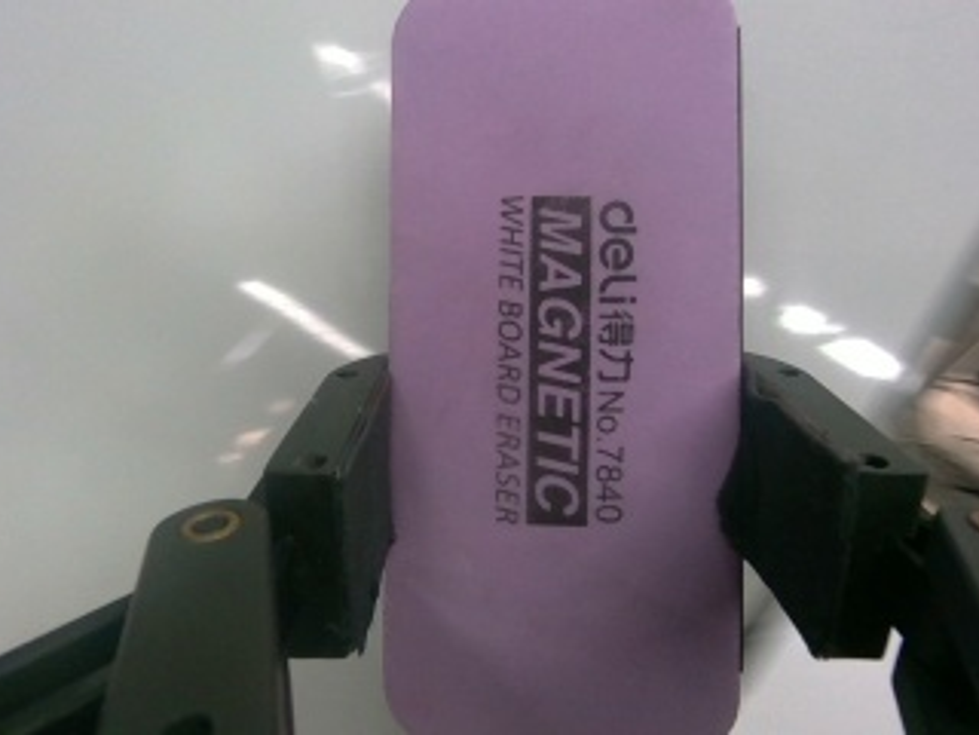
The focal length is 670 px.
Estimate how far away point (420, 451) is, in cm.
9.7
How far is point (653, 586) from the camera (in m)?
0.096
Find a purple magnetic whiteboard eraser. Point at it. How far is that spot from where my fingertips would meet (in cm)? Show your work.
Where the fingertips would meet: pixel (553, 405), depth ≈ 11.2 cm
Purple magnetic whiteboard eraser: pixel (561, 583), depth ≈ 9.6 cm
Ahead = object depth - fingertip depth = 9.6 - 11.2 = -1.6 cm
Right of the fingertips ≈ 0.0 cm
Down from the fingertips ≈ 2.5 cm
Straight-line distance = sqrt(ahead^2 + right^2 + down^2) = sqrt((-1.6)^2 + 0.0^2 + 2.5^2) = 3.0 cm
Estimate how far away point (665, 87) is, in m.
0.093
